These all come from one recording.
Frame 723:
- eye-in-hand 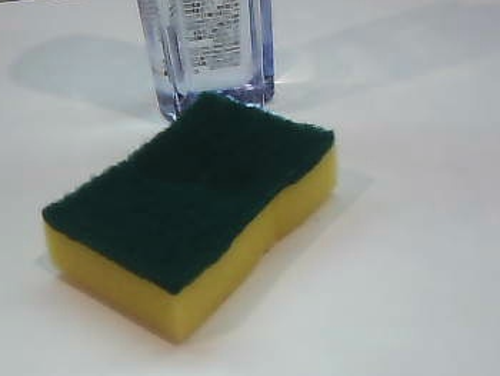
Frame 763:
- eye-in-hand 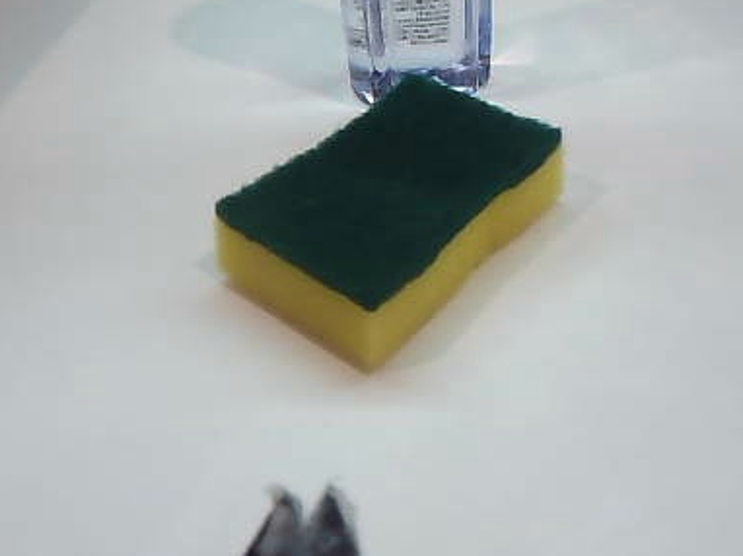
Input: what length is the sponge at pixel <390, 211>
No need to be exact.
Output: About 11 centimetres
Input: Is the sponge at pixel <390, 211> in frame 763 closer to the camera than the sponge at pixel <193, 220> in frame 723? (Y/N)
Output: N
